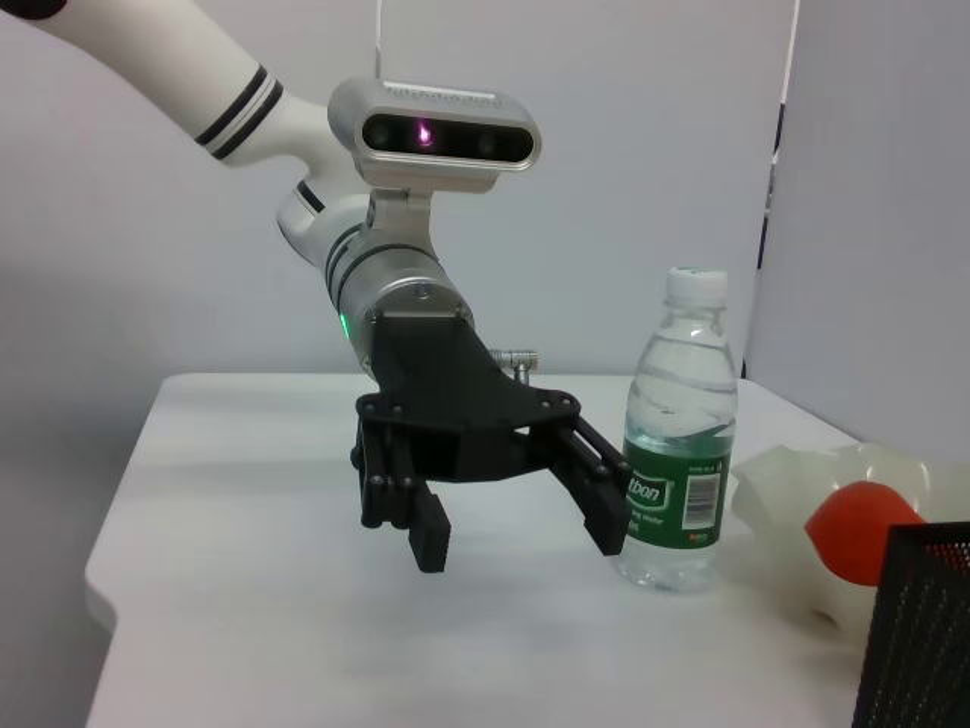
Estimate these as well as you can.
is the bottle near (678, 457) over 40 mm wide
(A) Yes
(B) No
(A) Yes
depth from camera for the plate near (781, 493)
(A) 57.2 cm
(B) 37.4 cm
(A) 57.2 cm
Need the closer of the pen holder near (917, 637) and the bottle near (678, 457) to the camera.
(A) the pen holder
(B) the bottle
(A) the pen holder
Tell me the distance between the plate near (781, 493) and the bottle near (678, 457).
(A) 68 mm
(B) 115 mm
(B) 115 mm
